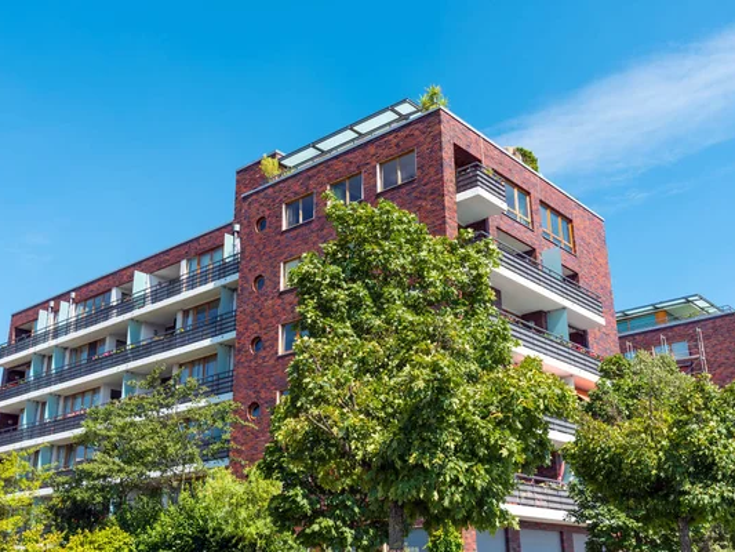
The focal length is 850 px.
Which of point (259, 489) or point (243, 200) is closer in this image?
point (259, 489)

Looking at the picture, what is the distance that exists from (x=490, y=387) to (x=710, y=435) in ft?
18.7

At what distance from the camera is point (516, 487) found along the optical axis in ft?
60.8

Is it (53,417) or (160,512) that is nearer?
(160,512)

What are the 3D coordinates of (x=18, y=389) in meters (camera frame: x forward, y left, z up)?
(51.06, 20.80, -6.78)

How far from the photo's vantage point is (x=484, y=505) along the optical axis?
16999mm

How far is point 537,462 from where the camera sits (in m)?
18.5

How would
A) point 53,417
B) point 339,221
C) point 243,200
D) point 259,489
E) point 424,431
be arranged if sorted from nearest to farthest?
1. point 424,431
2. point 339,221
3. point 259,489
4. point 243,200
5. point 53,417

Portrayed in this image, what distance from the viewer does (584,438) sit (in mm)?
21664

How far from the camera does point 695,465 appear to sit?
765 inches

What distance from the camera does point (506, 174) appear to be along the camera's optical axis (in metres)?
34.2

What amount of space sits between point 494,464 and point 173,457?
56.9ft

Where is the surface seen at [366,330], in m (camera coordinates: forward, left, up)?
(19.84, 0.03, -1.27)

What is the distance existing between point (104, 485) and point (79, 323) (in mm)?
17610

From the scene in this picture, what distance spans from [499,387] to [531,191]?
19.9 metres

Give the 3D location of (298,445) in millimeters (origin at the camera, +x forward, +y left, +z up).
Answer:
(18105, 1461, -3579)

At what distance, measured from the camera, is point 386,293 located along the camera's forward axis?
784 inches

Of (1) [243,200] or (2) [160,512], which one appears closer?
(2) [160,512]

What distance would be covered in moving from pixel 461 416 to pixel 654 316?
4130cm

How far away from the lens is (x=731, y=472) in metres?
18.7

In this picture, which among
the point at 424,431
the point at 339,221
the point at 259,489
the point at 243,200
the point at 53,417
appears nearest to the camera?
the point at 424,431

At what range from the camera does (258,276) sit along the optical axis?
35628 millimetres

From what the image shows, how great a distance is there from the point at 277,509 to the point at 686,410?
32.6 ft
